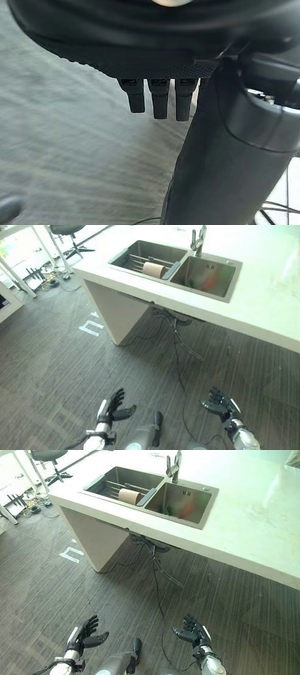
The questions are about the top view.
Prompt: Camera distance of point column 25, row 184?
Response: 52.8 centimetres

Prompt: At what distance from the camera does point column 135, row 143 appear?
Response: 77.5 centimetres

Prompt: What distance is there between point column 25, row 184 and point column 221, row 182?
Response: 59.7 centimetres

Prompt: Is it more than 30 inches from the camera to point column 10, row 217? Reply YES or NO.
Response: NO

